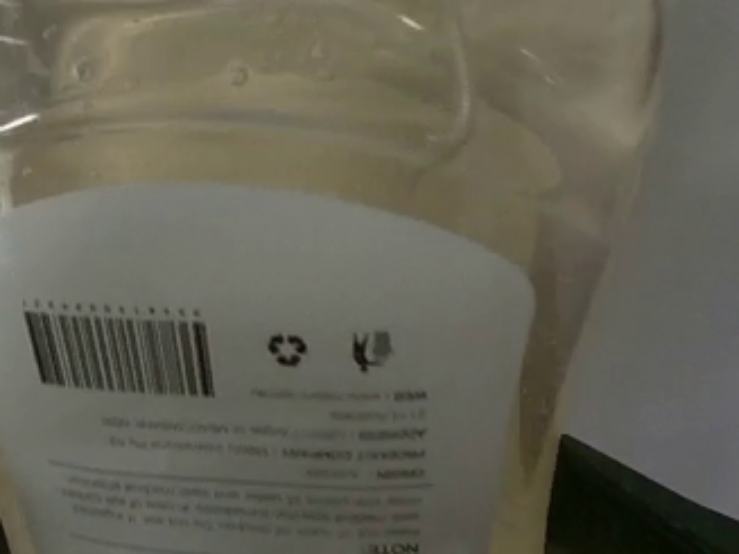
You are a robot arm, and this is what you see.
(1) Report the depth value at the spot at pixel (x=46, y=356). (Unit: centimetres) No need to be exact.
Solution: 10 centimetres
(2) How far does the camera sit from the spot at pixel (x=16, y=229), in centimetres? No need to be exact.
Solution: 9 centimetres
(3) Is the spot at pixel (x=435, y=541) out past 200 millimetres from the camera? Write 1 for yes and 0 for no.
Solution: 0
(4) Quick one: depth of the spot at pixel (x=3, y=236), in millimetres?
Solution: 94 millimetres
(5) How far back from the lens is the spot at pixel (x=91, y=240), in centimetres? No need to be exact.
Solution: 9 centimetres
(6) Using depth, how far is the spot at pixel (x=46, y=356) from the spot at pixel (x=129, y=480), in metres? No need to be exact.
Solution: 0.02 metres
